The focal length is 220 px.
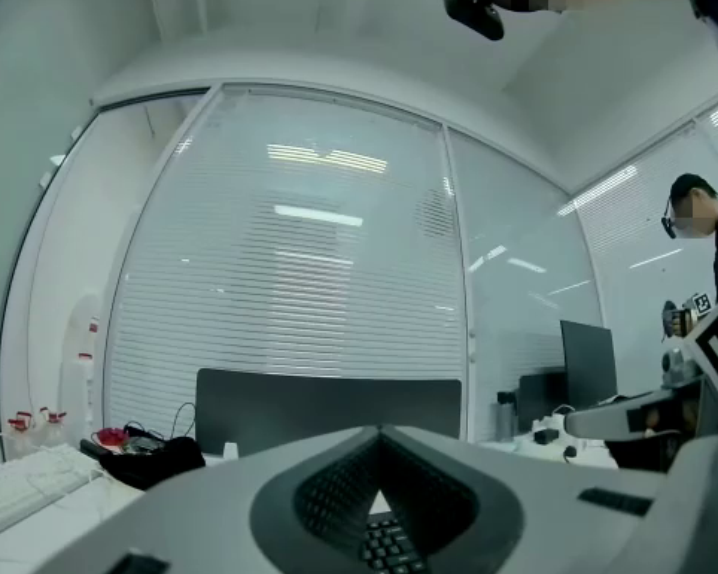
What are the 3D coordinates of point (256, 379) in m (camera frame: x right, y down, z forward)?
(-0.267, 0.232, 0.523)

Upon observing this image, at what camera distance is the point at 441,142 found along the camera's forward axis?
1.067 metres

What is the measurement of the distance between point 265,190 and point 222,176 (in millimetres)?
181

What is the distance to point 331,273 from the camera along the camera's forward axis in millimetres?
695

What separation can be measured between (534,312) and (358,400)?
863mm

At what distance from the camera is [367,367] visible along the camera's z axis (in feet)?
2.036

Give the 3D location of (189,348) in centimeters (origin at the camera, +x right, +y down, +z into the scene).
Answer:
(-47.3, 15.6, 53.0)

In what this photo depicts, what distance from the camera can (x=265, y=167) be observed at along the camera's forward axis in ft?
2.559

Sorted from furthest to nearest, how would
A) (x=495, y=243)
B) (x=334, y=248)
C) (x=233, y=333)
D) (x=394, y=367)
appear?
(x=495, y=243) > (x=334, y=248) > (x=394, y=367) > (x=233, y=333)

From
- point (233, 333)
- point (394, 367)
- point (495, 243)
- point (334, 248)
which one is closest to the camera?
point (233, 333)

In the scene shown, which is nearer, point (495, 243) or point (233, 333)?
point (233, 333)

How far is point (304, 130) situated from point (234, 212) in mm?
502

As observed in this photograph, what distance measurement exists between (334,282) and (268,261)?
0.686 ft

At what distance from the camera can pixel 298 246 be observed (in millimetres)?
701

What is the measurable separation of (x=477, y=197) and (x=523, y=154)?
796 mm

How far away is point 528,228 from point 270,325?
1.273 m

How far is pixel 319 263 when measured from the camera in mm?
697

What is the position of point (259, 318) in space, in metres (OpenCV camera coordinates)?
(-0.280, 0.083, 0.603)

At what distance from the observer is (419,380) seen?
0.609 metres

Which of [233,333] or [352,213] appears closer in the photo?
[233,333]

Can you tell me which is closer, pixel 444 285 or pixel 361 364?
pixel 361 364

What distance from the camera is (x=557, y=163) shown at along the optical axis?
1389mm

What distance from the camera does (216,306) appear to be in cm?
58.6
